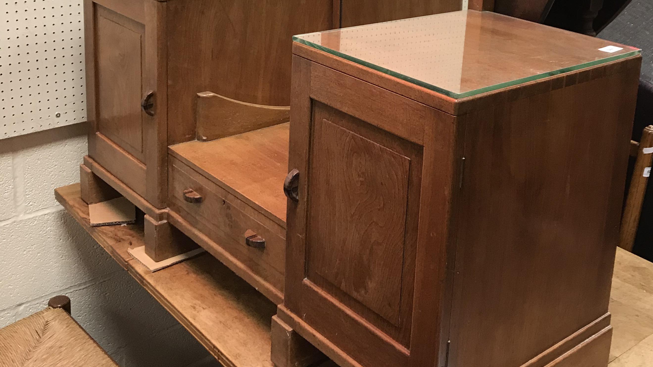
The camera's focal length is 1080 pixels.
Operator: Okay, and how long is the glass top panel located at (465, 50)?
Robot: 1.7 ft.
